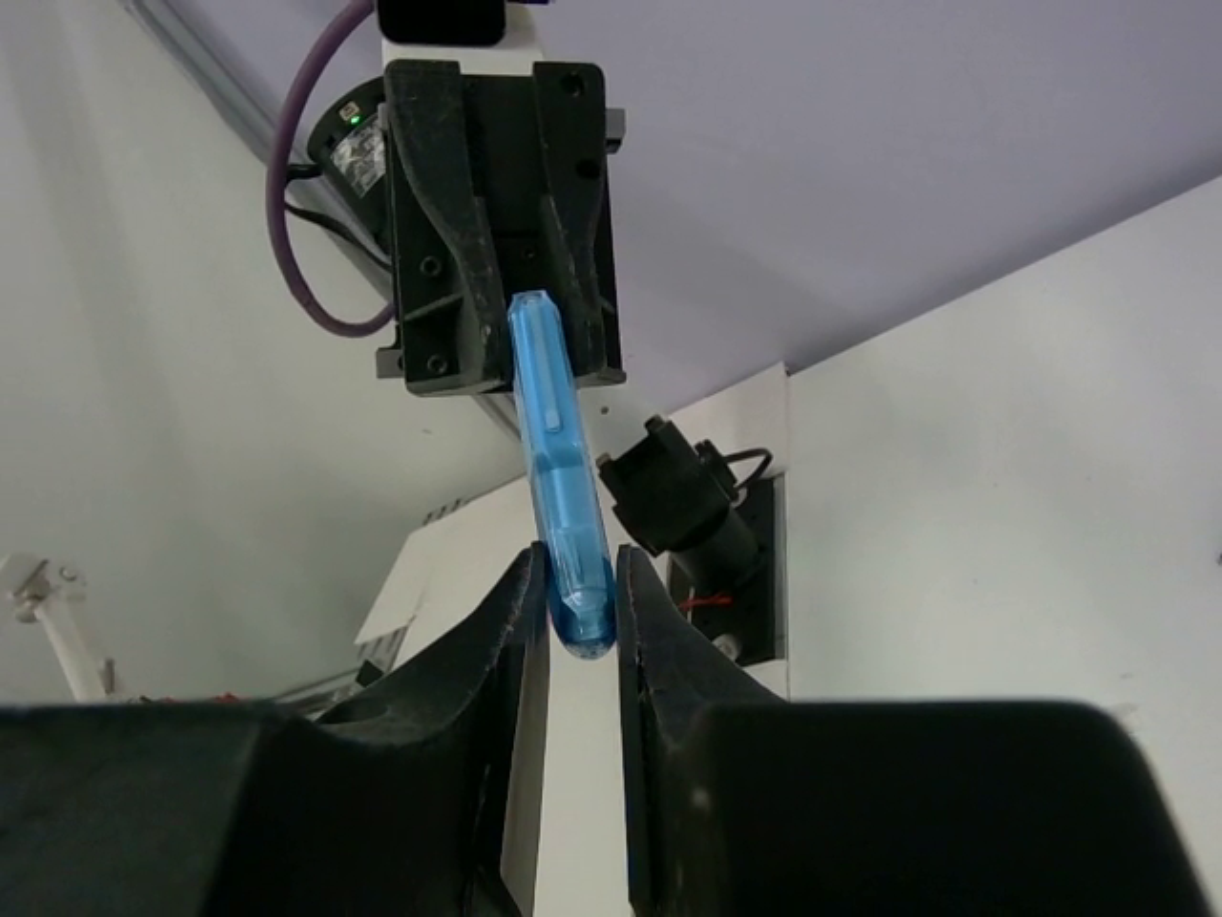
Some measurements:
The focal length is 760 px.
### I'm about to grab the blue pen at [566, 514]. How wide is it?
Approximately 1.2 cm

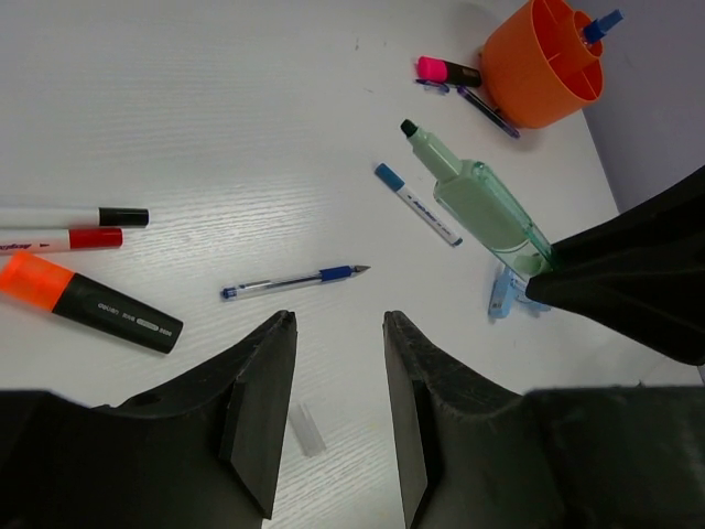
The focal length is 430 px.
### I'm about to grab the bottle at [468, 190]. How wide is it?
Approximately 2.4 cm

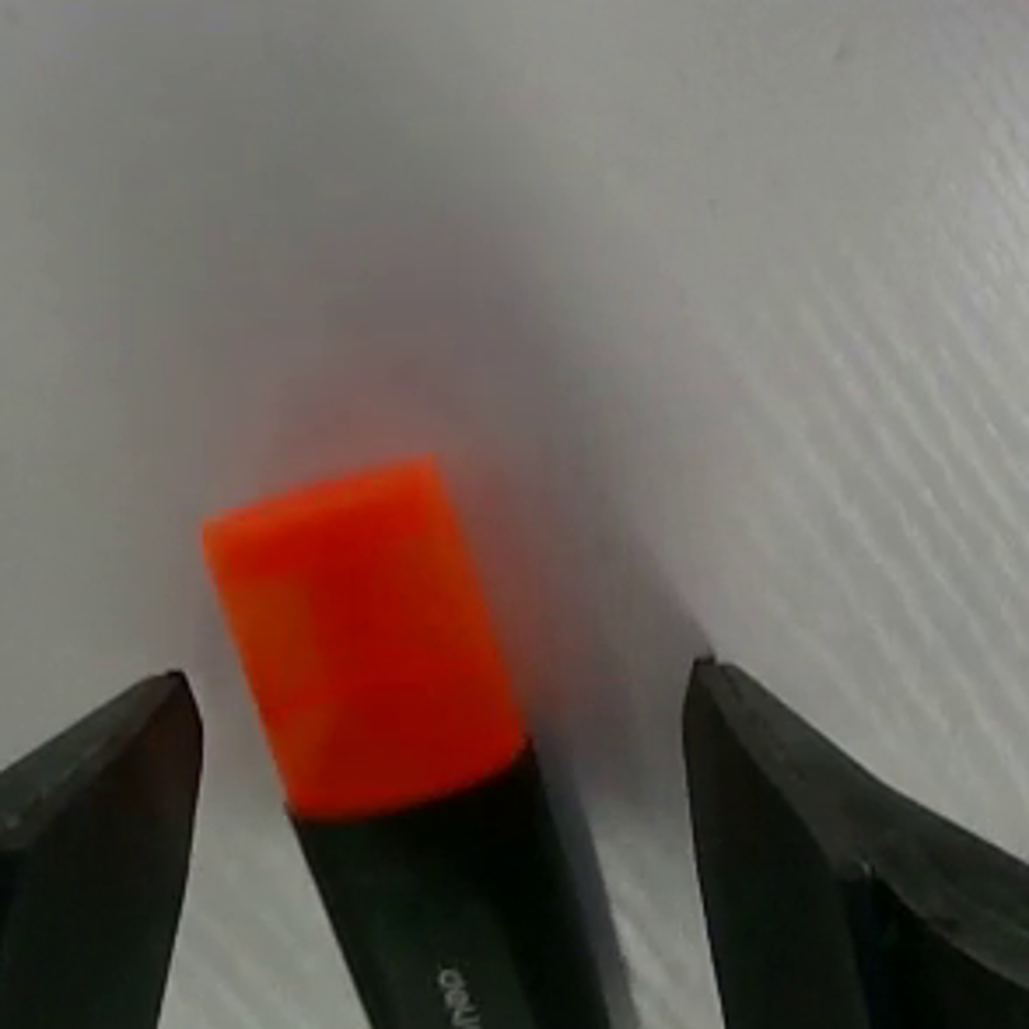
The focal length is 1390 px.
### I'm about to grab the red cap at [348, 579]. How wide is it?
Approximately 2.4 cm

